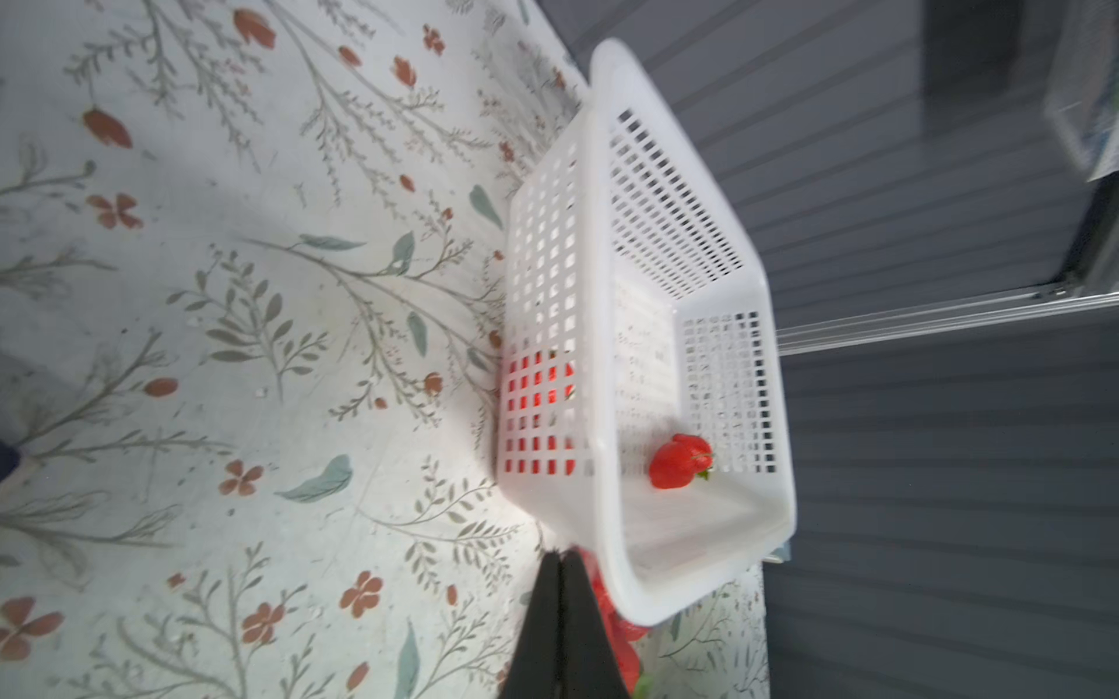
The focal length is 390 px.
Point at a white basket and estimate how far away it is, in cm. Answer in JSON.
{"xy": [650, 362], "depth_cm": 41.5}
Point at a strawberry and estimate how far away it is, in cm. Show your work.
Position in the image: (670, 469)
Endpoints: (649, 471), (691, 460)
Size in the image = √((691 − 649)² + (471 − 460)²) = 43 px
Actual size ≈ 3.9 cm
Distance from the camera = focal length × actual size / size in the image = 390 × 3.9 / 43 = 35.4 cm
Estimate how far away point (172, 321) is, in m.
0.14
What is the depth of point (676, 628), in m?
0.38
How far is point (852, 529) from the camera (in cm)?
63.2
